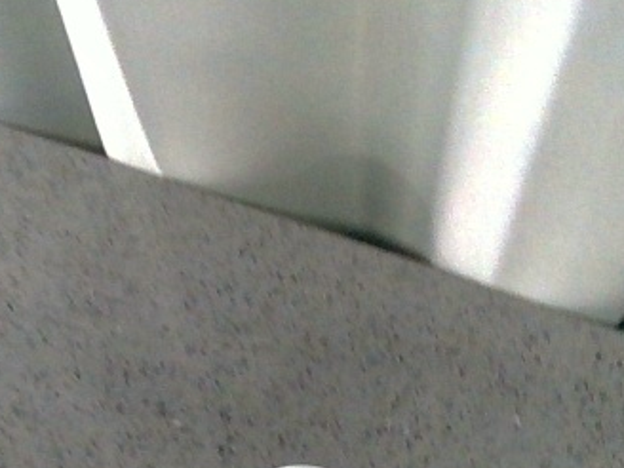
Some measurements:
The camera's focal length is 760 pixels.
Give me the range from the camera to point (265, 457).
About 26.1 centimeters.
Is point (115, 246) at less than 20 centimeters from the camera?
No.
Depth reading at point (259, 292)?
The depth is 30.2 centimeters.
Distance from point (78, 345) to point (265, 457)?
I'd say 8.8 centimeters.
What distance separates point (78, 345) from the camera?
The depth is 28.9 centimeters.
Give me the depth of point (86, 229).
32.3 centimeters or so.
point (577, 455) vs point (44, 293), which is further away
Point (44, 293), it's more distant.
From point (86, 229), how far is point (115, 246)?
Around 1.7 centimeters.
